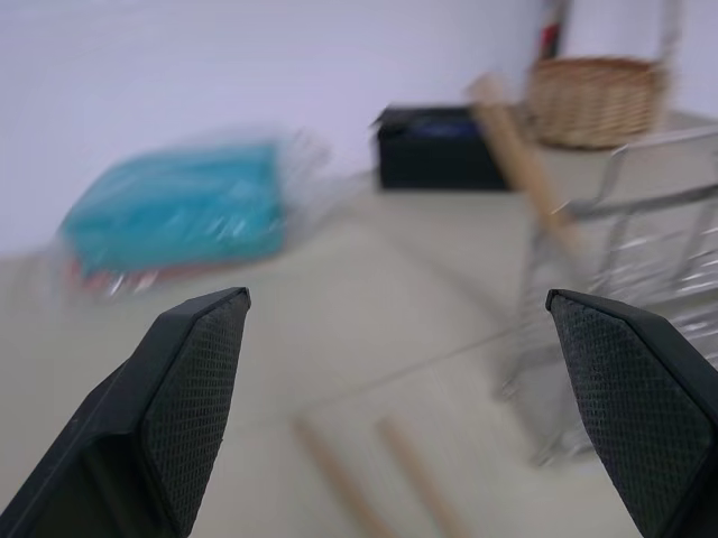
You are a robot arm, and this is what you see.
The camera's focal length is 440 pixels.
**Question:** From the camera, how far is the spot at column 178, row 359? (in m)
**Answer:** approx. 0.067 m

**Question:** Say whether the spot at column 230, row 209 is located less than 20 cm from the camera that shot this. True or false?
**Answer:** false

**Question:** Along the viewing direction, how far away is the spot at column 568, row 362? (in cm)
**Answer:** approx. 9.7 cm

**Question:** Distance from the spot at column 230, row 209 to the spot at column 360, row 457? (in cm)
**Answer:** approx. 29.3 cm

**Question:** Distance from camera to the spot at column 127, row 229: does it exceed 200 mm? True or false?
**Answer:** true

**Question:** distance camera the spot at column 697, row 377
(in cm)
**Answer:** approx. 6.3 cm

